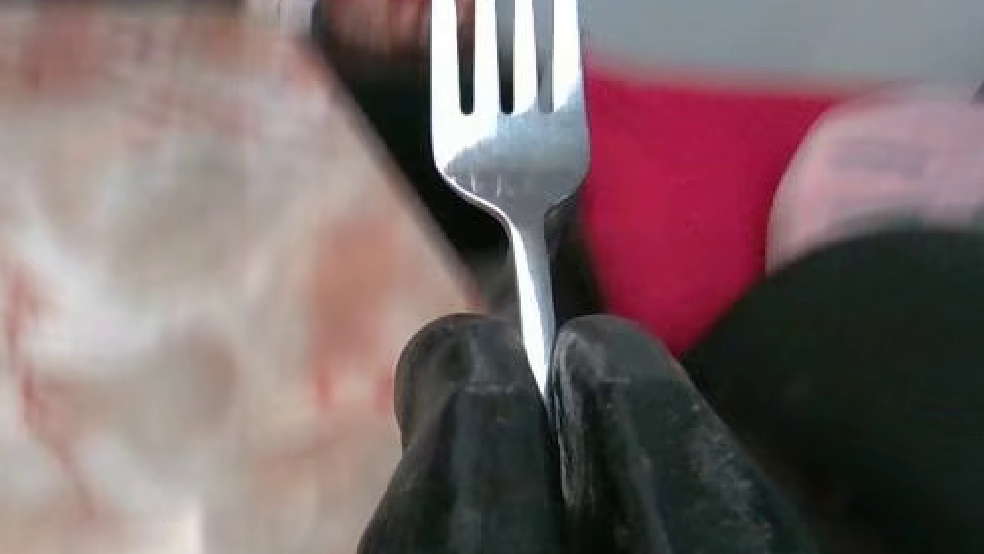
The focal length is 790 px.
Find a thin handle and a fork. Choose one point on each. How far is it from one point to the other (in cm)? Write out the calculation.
Thin handle: at (529, 251), depth ~ 11.3 cm
Fork: at (517, 162), depth ~ 12.0 cm
Gap across the image ~ 1.4 cm
Depth gap = 12.0 - 11.3 = 0.7 cm
Total distance = sqrt(gap across the image**2 + depth gap**2) = sqrt(1.4**2 + 0.7**2) = 1.6 cm
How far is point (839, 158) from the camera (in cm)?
79.6
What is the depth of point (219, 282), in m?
0.341
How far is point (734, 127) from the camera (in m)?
0.862
